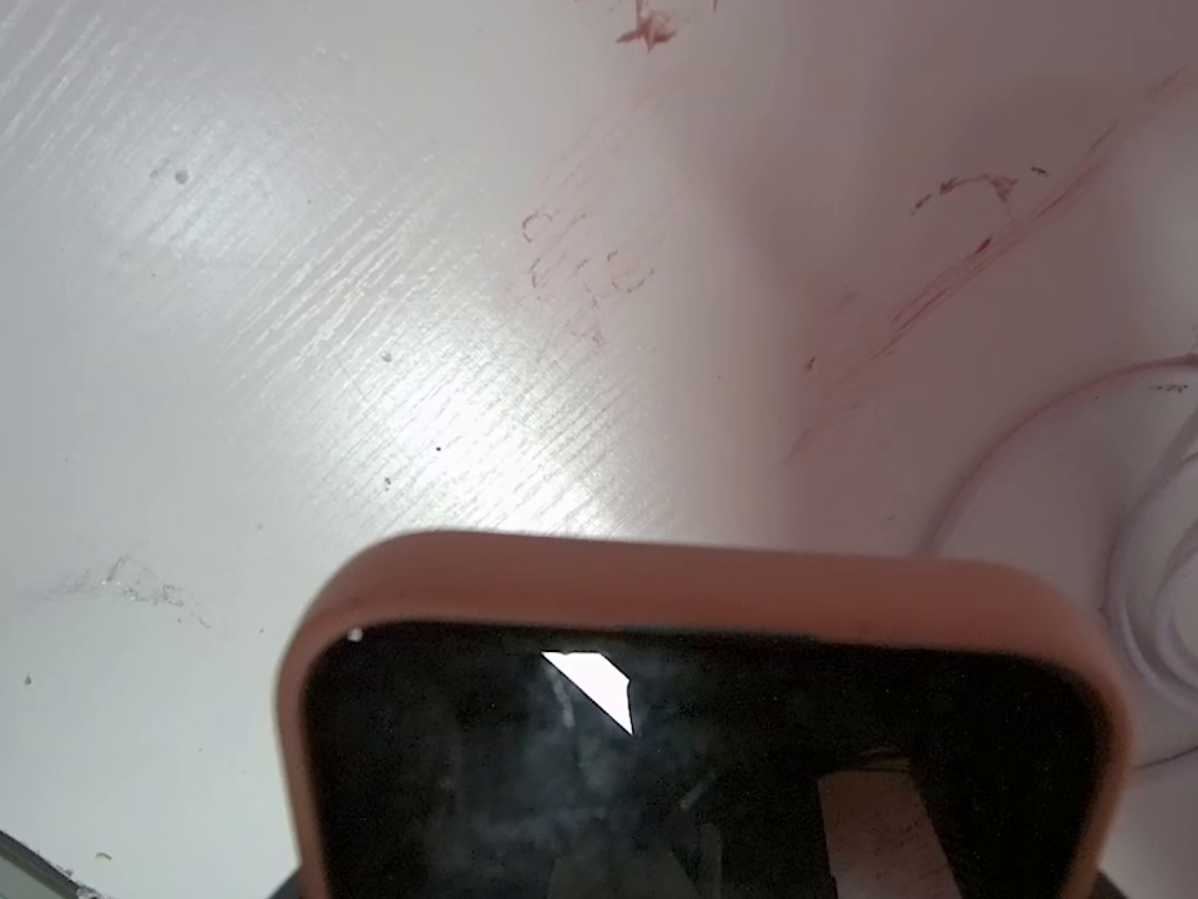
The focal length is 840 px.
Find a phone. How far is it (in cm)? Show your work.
Position in the image: (848, 773)
Edges: (301, 852), (1097, 852)
Span in pixels = 1097 − 301 = 796 px
True span ≈ 8.0 cm
Depth = focal length × true span ÷ span in pixels = 840 × 8.0 ÷ 796 = 8.4 cm
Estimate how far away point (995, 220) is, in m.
0.18
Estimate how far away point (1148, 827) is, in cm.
24.6
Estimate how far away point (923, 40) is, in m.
0.17
